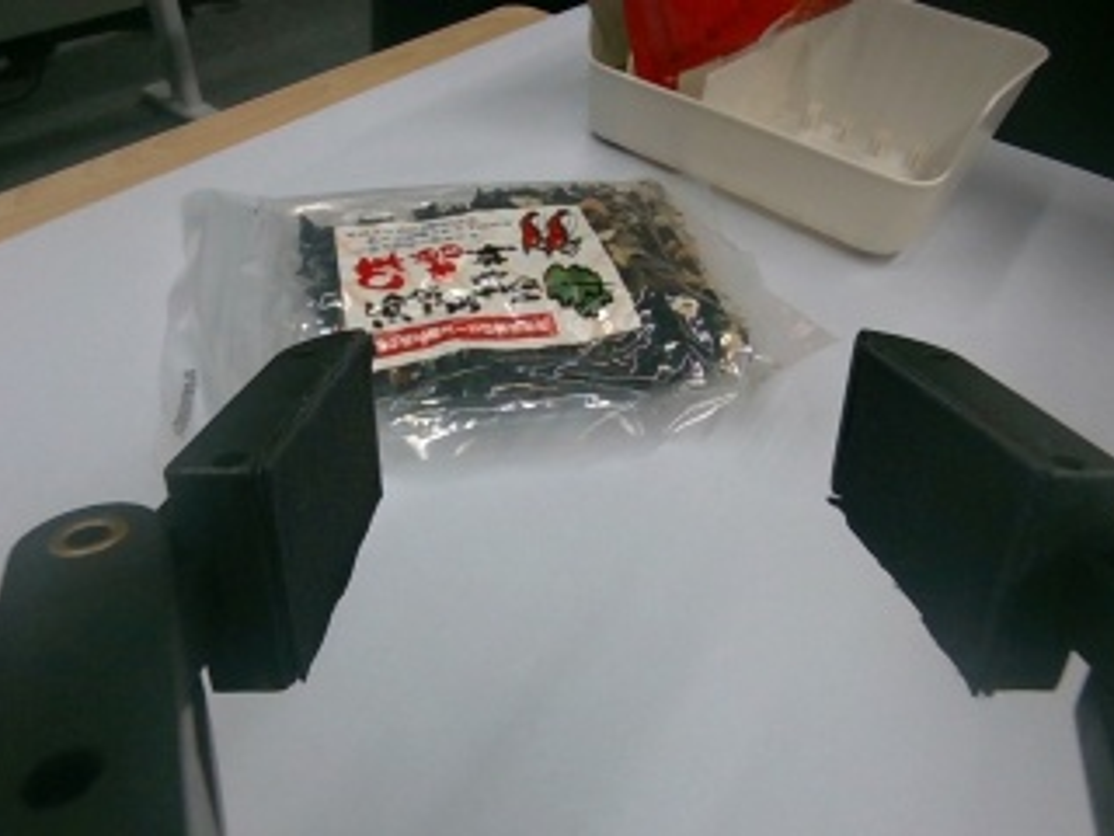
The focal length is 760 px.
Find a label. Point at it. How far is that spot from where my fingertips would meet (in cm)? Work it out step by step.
Where the fingertips would meet: pixel (593, 385), depth ~ 10.8 cm
Label: pixel (492, 280), depth ~ 33.2 cm
Ahead = object depth - fingertip depth = 33.2 - 10.8 = 22.4 cm
Right of the fingertips ~ -3.4 cm
Down from the fingertips ~ -5.6 cm
Straight-line distance = sqrt(ahead**2 + right**2 + down**2) = sqrt(22.4**2 + (-3.4)**2 + (-5.6)**2) = 23.3 cm
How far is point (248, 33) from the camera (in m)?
2.089
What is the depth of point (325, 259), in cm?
34.0
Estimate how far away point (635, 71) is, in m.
0.448
